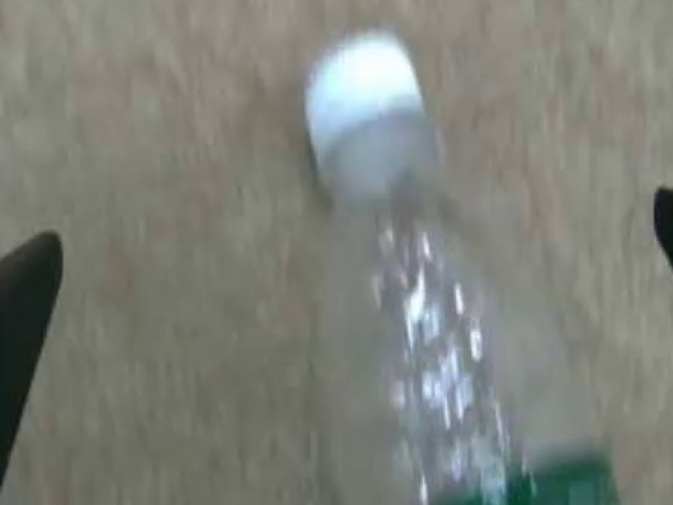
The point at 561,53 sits 10.4 inches from the camera.
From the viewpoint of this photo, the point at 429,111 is 9.4 inches away.
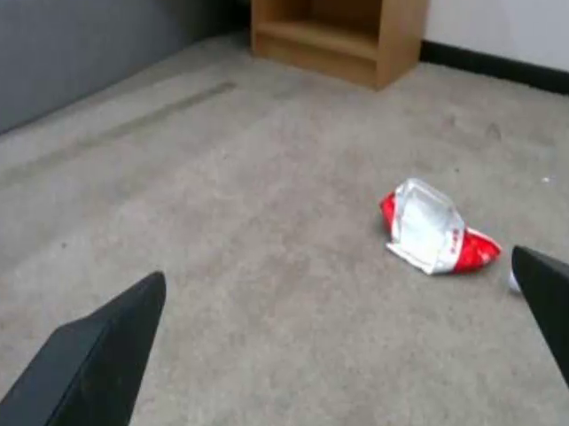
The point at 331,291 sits 20.2 inches from the camera.
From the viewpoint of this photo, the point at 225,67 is 46.5 inches away.
